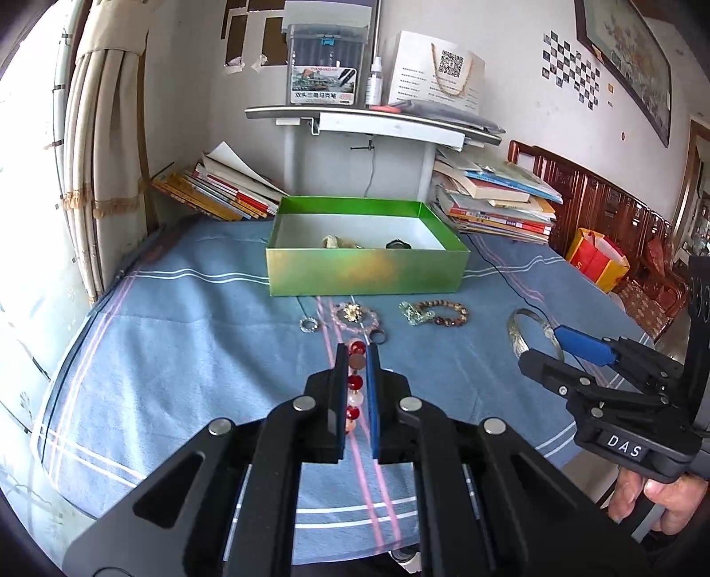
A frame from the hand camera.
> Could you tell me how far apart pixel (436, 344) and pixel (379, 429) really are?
25.9cm
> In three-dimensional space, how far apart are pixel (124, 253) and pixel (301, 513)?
47.8cm
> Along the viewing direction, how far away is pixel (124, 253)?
35.3cm
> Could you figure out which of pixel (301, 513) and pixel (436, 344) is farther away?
Pixel (436, 344)
